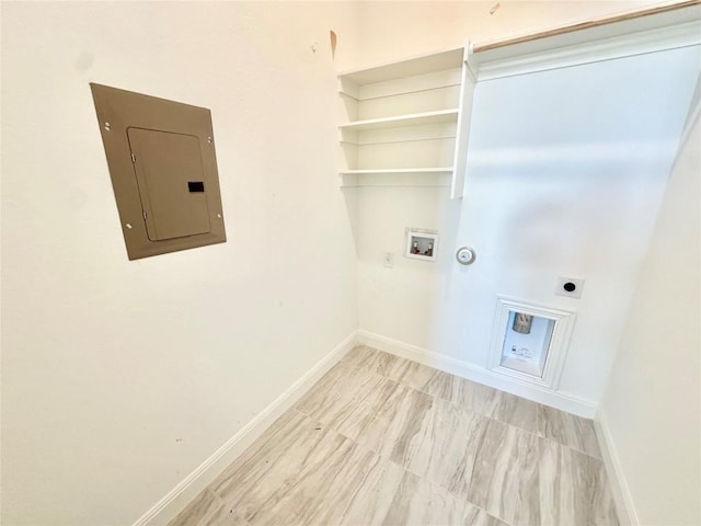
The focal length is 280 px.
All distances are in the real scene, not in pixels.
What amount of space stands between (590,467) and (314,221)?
6.50 ft

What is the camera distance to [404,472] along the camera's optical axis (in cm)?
141

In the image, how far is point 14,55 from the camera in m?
0.68

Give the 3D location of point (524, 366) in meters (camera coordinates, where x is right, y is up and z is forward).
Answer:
(1.20, -0.71, 1.93)

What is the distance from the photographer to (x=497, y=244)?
5.74 ft

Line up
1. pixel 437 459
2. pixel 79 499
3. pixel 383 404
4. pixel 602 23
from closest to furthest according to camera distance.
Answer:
pixel 79 499
pixel 602 23
pixel 437 459
pixel 383 404

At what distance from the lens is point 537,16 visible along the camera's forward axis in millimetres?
1449

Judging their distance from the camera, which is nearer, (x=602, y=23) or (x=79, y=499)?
(x=79, y=499)

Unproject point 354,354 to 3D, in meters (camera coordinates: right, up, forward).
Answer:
(0.03, -0.78, 2.38)

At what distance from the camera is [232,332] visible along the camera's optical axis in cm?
136

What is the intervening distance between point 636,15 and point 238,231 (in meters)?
1.87

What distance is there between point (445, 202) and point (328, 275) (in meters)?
0.94

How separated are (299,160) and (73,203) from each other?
100 centimetres

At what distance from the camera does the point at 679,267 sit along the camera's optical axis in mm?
1106

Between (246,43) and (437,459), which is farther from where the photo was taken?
(437,459)

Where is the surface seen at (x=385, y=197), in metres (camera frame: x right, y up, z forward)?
(0.26, 0.49, 2.09)

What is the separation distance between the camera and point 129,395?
1019mm

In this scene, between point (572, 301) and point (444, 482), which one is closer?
point (444, 482)

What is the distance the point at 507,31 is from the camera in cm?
153

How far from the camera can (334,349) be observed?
7.25 ft

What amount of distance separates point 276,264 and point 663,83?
2003 millimetres

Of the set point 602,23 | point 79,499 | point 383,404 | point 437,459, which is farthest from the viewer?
point 383,404

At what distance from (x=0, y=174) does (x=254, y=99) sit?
2.93ft
